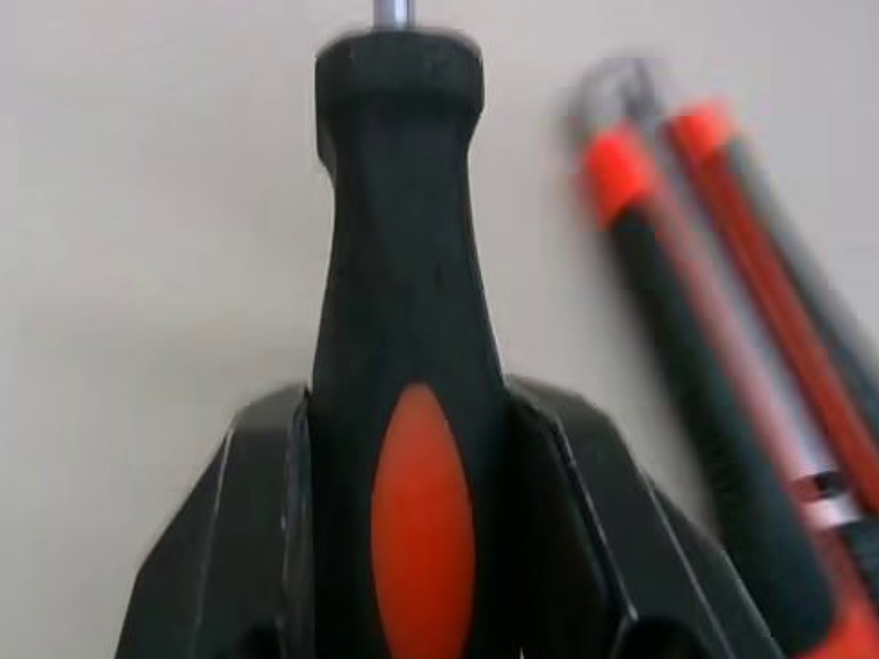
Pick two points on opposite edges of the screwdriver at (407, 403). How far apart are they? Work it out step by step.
Physical size ~ 2.2 cm
Opposite edges: (309, 406), (506, 401)
Size in pixels = sqrt((506 - 309)**2 + (406 - 401)**2) = 197 px
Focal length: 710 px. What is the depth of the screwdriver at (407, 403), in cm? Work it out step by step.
Distance = focal length * physical size / size in pixels = 710 * 2.2 / 197 = 7.9 cm
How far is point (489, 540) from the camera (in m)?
0.074
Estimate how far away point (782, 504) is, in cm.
14.1
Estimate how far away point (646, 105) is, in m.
0.182
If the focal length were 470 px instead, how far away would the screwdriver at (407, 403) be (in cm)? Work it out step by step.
Distance = focal length * physical size / size in pixels = 470 * 2.2 / 197 = 5.2 cm
